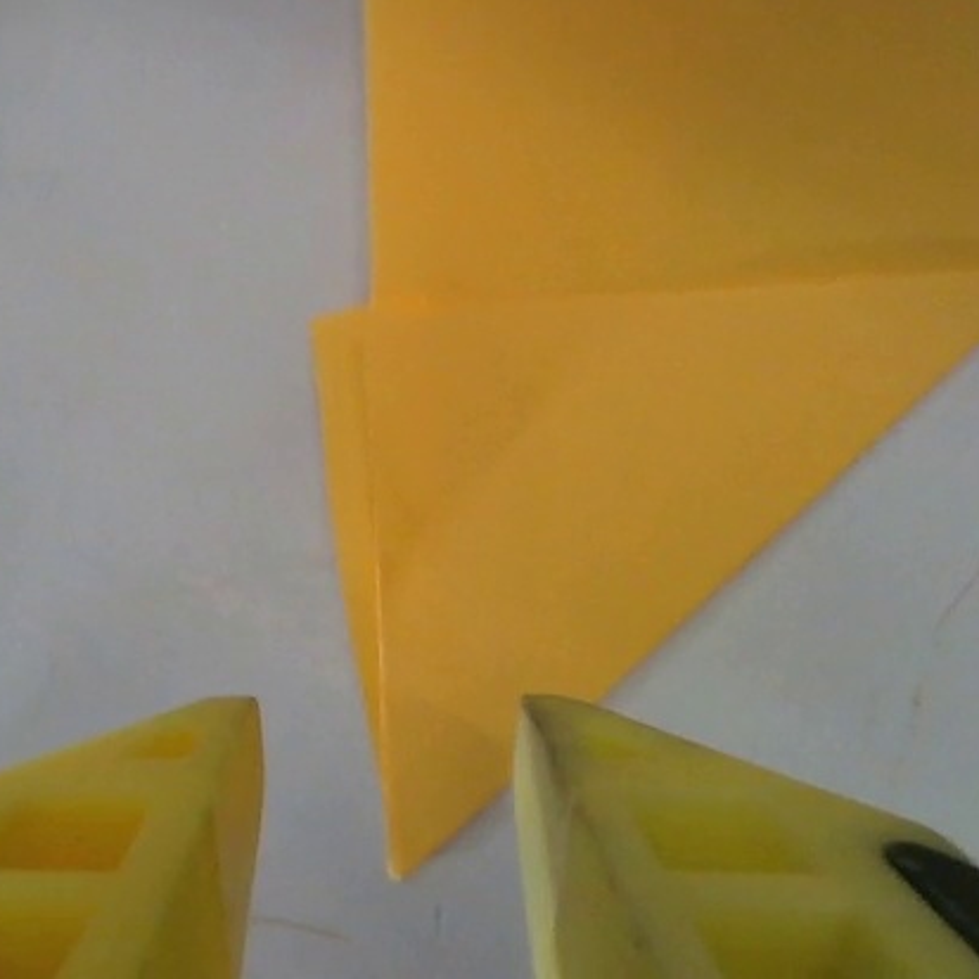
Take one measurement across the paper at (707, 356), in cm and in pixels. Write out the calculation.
Actual size ≈ 9.8 cm
Edge pixels: (318, 356), (961, 356)
Size in pixels = 961 - 318 = 643 px
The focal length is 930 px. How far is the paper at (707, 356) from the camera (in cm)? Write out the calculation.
Distance from the camera = focal length × actual size / size in pixels = 930 × 9.8 / 643 = 14.2 cm
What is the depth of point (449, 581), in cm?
15.5
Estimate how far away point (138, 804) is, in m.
0.07
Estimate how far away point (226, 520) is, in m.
0.17
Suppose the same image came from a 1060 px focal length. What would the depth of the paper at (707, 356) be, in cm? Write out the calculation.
Distance from the camera = focal length × actual size / size in pixels = 1060 × 9.8 / 643 = 16.2 cm
